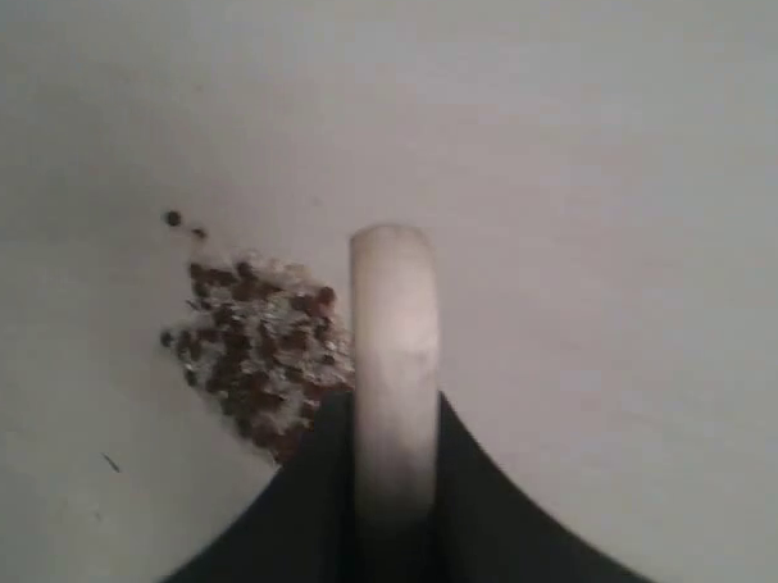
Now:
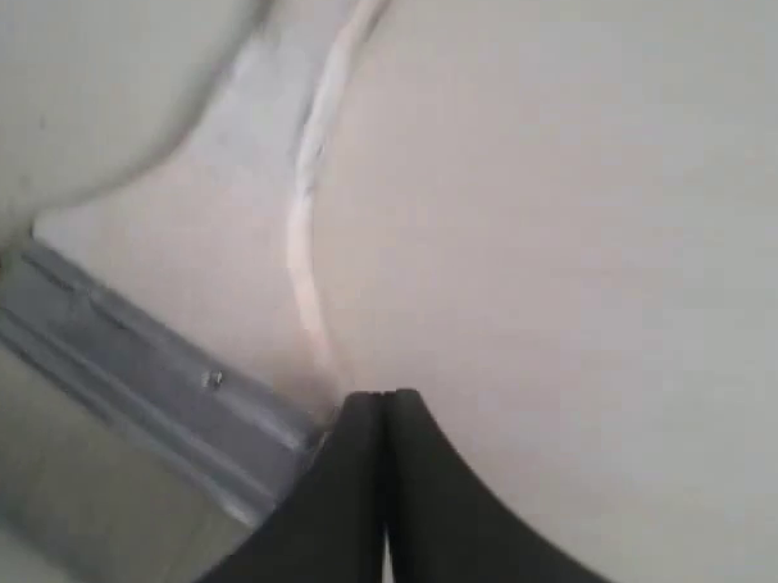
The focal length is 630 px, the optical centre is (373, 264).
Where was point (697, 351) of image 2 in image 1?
out of view
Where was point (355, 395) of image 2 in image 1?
on the gripper
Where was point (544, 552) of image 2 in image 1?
on the gripper
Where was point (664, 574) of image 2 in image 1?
out of view
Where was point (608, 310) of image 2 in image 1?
out of view
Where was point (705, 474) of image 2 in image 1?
out of view
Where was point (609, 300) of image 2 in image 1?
out of view
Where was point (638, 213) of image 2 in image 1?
out of view
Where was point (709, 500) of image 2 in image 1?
out of view
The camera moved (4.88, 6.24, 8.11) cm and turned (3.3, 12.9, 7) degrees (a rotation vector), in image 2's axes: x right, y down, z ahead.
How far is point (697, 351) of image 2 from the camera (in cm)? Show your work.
In image 1: out of view, so can't triangulate
Depth: about 13.0 cm
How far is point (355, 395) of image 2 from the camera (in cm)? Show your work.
In image 1: it moves with the camera, so can't triangulate
Depth: about 11.5 cm
